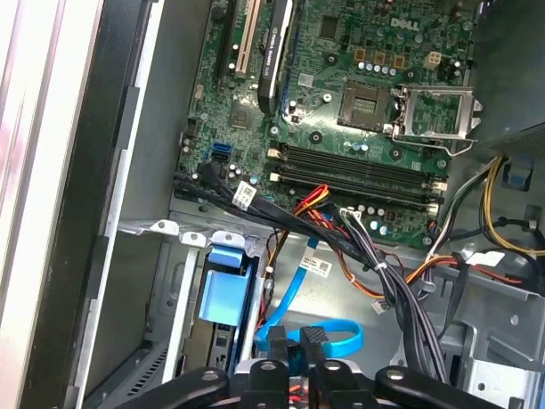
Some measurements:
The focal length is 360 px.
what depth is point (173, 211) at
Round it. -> 13 in
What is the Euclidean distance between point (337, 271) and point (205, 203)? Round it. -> 6 in
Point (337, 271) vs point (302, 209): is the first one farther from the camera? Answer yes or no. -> yes
